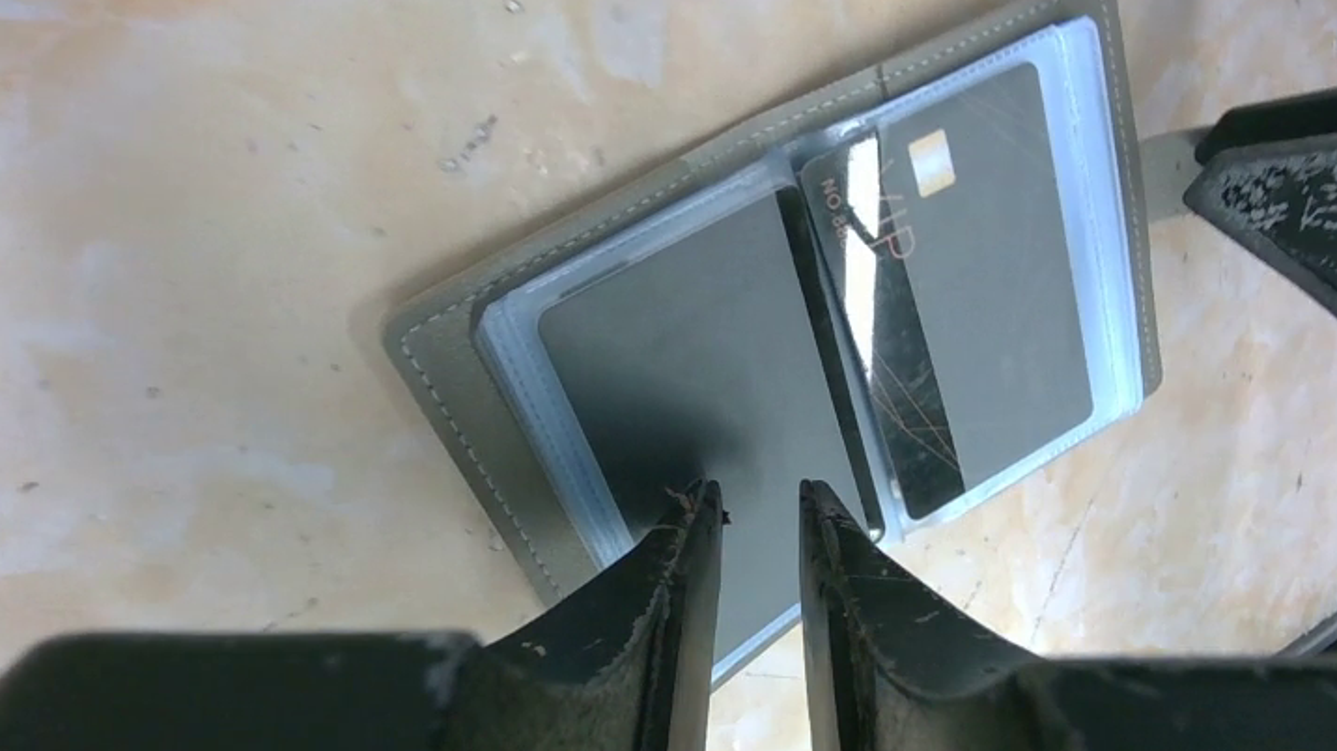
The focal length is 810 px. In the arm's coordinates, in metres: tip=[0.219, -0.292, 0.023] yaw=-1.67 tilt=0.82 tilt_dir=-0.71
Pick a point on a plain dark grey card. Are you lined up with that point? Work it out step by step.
Plain dark grey card: pixel (678, 342)
Spot straight below the gripper: (732, 486)
Error right in the picture ≈ -0.012 m
Error up in the picture ≈ 0.029 m
Picture right, in the arm's axes = (cos(yaw), sin(yaw)) = (cos(-1.67), sin(-1.67)) = (-0.099, -0.995)
Picture up, in the arm's axes = (-sin(yaw), cos(yaw)) = (0.995, -0.099)
Move = error right * picture right + error up * picture up = -0.012 * (-0.099, -0.995) + 0.029 * (0.995, -0.099) = (0.030, 0.009) m
New position = tip + move = (0.219, -0.292) + (0.030, 0.009) = (0.249, -0.283) m
Length of the move = sqrt(0.030^2 + 0.009^2) = 0.031 m
Lined up (within 0.02 m)? 0.031 >= 0.02, so no
